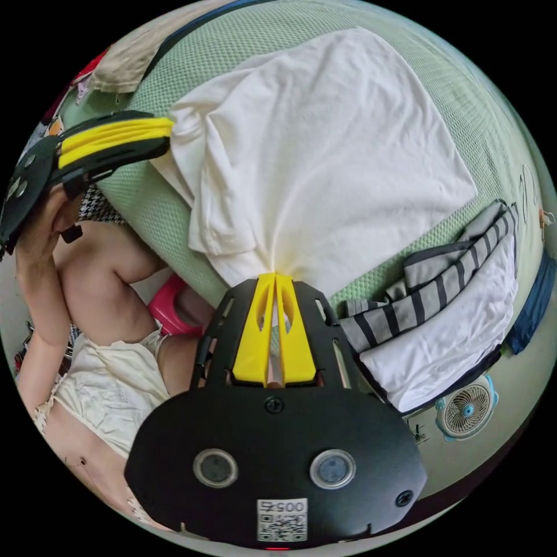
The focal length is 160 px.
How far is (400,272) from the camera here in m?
0.149

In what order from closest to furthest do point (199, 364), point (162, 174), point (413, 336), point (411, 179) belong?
1. point (199, 364)
2. point (411, 179)
3. point (162, 174)
4. point (413, 336)

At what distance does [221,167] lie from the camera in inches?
4.23

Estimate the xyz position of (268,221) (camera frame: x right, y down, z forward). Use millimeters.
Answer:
(-10, -51, 133)

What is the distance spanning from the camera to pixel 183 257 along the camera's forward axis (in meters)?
0.172

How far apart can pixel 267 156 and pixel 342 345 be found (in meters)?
0.148

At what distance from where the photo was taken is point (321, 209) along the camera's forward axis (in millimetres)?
127

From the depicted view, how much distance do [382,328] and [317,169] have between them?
0.587 feet

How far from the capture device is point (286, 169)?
0.380 ft

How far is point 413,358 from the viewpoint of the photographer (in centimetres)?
15.9

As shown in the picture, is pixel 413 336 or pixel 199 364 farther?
pixel 413 336

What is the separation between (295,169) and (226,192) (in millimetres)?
59

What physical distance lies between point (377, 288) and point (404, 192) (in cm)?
10.3

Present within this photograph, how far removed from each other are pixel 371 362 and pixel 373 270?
0.395 ft

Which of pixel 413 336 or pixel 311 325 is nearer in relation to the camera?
pixel 311 325

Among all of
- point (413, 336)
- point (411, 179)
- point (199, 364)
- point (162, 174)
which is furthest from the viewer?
point (413, 336)

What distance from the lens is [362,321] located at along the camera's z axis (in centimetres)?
16.5

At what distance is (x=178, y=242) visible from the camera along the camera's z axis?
0.162m

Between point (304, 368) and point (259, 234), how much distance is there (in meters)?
0.110

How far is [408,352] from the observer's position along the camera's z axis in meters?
0.156

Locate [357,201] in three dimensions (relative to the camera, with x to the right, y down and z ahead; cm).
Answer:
(6.6, -6.7, 11.9)

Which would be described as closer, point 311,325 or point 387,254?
point 311,325

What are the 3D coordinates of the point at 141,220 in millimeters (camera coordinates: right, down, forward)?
(-180, -79, 155)
